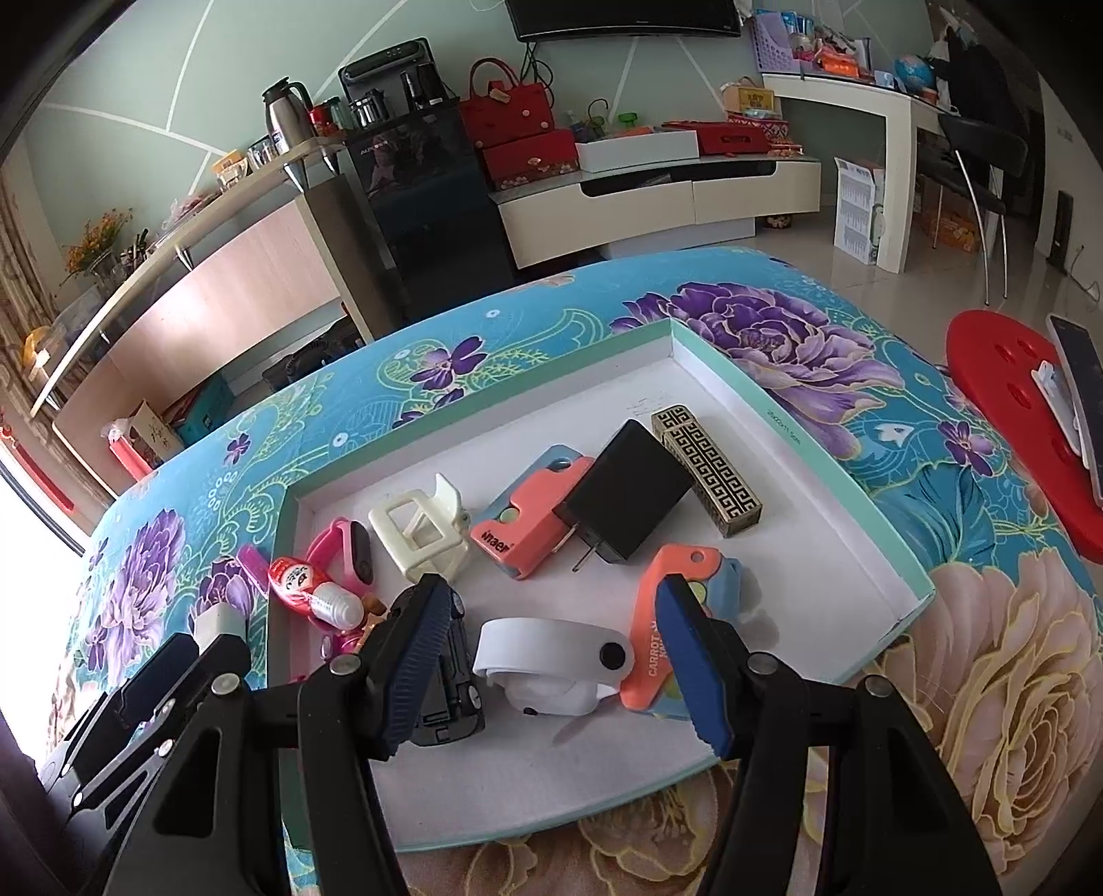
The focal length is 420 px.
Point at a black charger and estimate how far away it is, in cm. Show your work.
Location: (633, 483)
Opposite edges: (592, 466), (658, 523)
Apparent size = sqrt((658 - 592)^2 + (523 - 466)^2) = 87 px
Actual size ≈ 3.8 cm
Depth = focal length * actual size / apparent size = 420 * 3.8 / 87 = 18.3 cm
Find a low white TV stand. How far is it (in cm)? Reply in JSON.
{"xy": [569, 213], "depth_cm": 112.2}
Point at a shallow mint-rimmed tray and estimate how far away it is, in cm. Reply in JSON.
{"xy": [833, 583], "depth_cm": 15.6}
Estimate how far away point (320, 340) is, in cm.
98.2
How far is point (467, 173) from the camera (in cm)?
93.8
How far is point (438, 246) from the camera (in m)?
1.078
